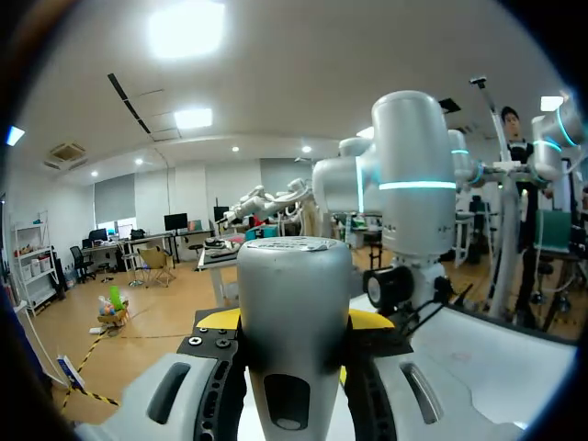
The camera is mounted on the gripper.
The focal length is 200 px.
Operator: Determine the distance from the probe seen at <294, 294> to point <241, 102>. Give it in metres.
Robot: It comes to 2.97 meters.
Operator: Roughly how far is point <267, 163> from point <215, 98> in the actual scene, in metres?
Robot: About 2.99 meters, straight-line.
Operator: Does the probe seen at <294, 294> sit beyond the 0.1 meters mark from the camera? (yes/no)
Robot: no
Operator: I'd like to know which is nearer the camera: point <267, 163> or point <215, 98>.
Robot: Point <215, 98> is nearer the lens.
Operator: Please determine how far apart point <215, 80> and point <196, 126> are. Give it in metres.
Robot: It comes to 1.28 meters.
